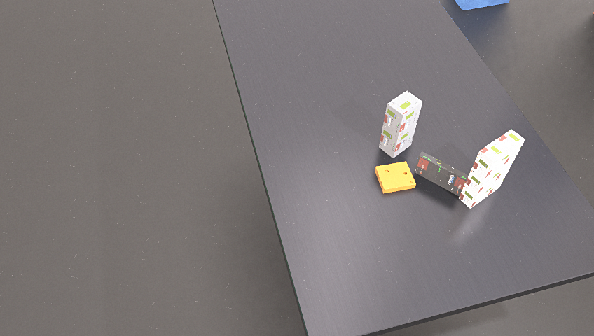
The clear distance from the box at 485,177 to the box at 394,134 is 175 millimeters.
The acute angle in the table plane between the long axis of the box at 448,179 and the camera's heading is 53°.
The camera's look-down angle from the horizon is 52°.
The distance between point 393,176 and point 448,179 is 122 millimeters.
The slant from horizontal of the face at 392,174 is 1°.
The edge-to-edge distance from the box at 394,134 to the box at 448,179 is 56 millimeters.
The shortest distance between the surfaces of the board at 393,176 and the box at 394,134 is 25 millimeters.
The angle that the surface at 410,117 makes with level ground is 90°.
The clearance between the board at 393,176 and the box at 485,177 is 98 millimeters.
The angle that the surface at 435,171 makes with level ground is 90°.
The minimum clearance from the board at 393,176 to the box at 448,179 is 13 millimeters.
